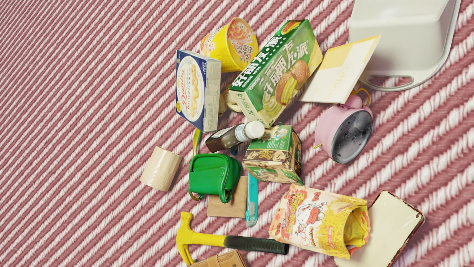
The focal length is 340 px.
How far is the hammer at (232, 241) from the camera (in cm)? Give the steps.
Edge pixels: (181, 219), (287, 253)
Physical size across the line of sight ≈ 26.4 cm
Size in the image = √((287 - 181)² + (253 - 219)²) = 111 px
Distance = focal length × physical size / size in the image = 340 × 26.4 / 111 = 80.9 cm
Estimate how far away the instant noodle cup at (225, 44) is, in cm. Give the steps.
Edge pixels: (243, 19), (210, 57)
Physical size across the line of sight ≈ 13.5 cm
Size in the image = √((243 - 210)² + (57 - 19)²) = 50 px
Distance = focal length × physical size / size in the image = 340 × 13.5 / 50 = 91.8 cm
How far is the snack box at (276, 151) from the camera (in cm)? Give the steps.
Edge pixels: (242, 159), (301, 158)
Physical size across the line of sight ≈ 13.2 cm
Size in the image = √((301 - 242)² + (159 - 158)²) = 59 px
Distance = focal length × physical size / size in the image = 340 × 13.2 / 59 = 76.1 cm
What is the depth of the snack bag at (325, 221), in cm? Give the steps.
Edge pixels: (275, 212), (369, 233)
Physical size across the line of sight ≈ 18.7 cm
Size in the image = √((369 - 275)² + (233 - 212)²) = 96 px
Distance = focal length × physical size / size in the image = 340 × 18.7 / 96 = 66.2 cm
